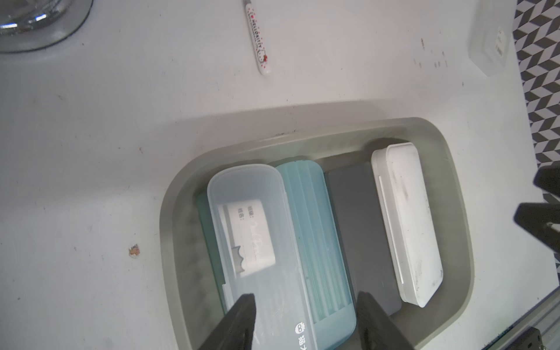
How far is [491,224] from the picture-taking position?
39.5cm

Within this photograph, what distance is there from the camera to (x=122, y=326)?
19.2cm

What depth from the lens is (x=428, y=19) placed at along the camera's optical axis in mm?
379

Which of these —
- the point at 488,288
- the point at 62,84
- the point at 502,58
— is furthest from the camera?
the point at 502,58

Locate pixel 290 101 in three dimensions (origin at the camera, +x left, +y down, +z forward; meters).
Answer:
(-0.005, -0.101, 0.271)

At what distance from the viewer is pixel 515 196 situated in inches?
17.00

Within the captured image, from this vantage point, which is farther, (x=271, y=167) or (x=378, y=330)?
(x=271, y=167)

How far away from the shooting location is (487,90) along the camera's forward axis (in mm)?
429

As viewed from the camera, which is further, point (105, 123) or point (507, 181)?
point (507, 181)

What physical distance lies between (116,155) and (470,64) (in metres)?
0.636

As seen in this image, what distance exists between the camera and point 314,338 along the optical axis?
0.682 ft

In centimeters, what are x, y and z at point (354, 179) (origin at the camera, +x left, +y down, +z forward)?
(-9.0, 0.0, 26.3)

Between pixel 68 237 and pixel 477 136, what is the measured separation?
25.68 inches

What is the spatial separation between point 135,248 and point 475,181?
56.6 cm

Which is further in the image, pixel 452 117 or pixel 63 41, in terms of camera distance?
pixel 452 117

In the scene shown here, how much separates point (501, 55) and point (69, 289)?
0.842 metres

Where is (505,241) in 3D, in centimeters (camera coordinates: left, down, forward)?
(-45.3, 12.0, 40.5)

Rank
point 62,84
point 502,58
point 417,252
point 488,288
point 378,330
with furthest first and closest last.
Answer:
point 502,58
point 488,288
point 417,252
point 62,84
point 378,330

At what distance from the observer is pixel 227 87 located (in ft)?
0.802

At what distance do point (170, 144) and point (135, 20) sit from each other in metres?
0.133

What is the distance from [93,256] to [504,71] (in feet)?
2.643

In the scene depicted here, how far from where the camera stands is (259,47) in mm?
256

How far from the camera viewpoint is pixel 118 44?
210 mm
